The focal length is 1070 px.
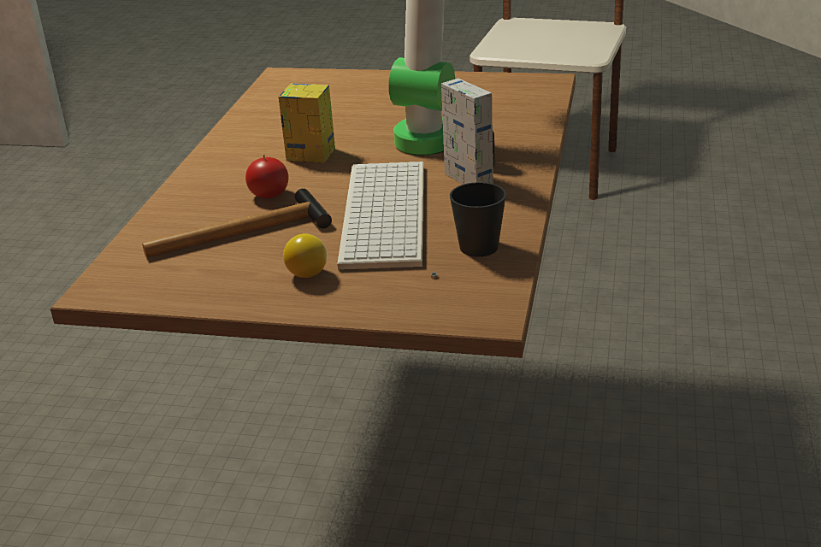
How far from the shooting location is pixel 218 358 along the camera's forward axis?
2796mm

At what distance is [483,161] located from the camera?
1.825 m

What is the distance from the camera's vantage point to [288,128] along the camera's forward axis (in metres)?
1.963

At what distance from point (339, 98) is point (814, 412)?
131.0 cm

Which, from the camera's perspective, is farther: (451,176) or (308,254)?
(451,176)

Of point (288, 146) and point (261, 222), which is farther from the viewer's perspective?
point (288, 146)

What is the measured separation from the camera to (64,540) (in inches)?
88.44

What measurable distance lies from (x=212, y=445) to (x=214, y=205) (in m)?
0.831

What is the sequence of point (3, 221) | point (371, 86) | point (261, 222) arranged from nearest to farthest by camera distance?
point (261, 222)
point (371, 86)
point (3, 221)

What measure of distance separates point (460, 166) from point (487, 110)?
4.79 inches

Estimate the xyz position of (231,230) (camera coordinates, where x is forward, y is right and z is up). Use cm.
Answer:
(173.7, -29.2, 7.0)

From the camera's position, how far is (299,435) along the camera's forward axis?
8.218ft

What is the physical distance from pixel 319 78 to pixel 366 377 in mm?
771

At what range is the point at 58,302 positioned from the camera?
1600 mm

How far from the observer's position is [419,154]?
198.4 centimetres

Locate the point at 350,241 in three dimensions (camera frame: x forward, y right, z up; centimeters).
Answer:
(168.1, -9.5, 5.1)

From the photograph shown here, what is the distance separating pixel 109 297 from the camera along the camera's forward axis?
5.271 ft
